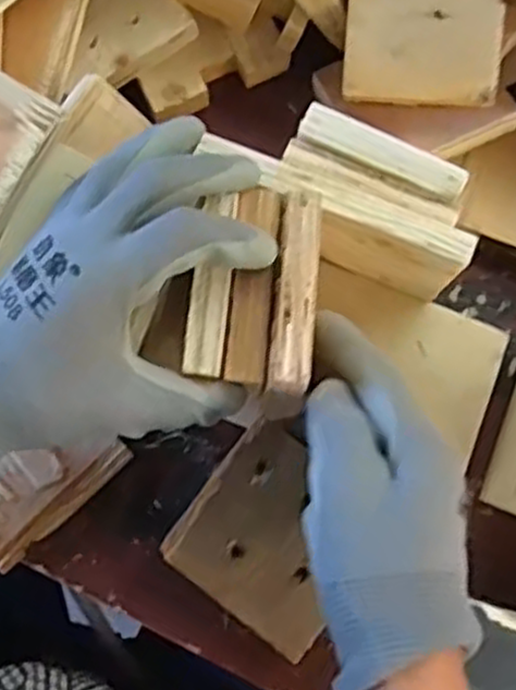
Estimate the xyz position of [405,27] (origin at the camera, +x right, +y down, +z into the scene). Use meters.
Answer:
(0.081, -0.175, 0.433)

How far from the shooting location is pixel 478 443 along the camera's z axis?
17.76 inches

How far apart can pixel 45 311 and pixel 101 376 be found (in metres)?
0.037

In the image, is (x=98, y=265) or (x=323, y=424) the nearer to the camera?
(x=98, y=265)

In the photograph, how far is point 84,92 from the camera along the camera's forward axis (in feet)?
1.366

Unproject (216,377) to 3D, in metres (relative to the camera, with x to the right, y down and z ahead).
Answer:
(-0.019, 0.014, 0.362)

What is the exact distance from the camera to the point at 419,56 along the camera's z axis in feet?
1.430

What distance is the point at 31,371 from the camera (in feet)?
1.071

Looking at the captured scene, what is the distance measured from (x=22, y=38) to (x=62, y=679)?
36.2 cm

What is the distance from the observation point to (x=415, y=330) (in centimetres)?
45.1

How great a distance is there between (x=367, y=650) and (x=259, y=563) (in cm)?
11.6

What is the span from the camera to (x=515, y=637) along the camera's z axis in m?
0.407

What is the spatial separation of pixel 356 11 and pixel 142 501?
296 mm

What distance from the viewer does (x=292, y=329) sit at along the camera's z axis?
352mm

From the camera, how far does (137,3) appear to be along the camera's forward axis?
1.506 feet

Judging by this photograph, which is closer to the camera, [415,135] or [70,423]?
[70,423]

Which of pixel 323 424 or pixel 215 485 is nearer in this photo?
pixel 323 424

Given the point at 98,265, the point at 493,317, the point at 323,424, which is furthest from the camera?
the point at 493,317

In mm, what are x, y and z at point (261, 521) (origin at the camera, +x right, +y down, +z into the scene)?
(2, 91, 426)

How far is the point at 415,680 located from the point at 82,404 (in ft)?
0.553

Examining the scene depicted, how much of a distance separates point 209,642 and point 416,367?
0.603 ft

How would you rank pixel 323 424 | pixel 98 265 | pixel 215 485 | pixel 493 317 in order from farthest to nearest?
pixel 493 317
pixel 215 485
pixel 323 424
pixel 98 265

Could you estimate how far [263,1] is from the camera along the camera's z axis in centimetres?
46.9
